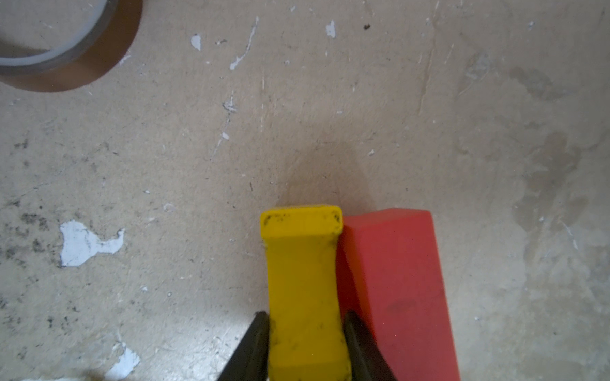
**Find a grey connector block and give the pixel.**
no grey connector block in this image

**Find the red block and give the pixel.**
396,292

